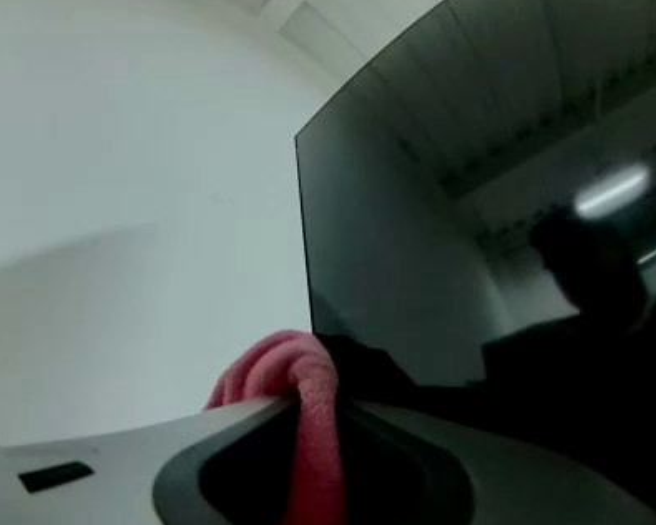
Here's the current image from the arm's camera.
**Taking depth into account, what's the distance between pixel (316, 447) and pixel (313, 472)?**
0.010 metres.

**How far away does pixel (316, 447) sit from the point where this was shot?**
0.083 metres.

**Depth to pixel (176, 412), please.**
0.176 metres.

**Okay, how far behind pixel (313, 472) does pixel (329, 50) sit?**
0.974 metres.

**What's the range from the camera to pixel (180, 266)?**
0.235 metres.

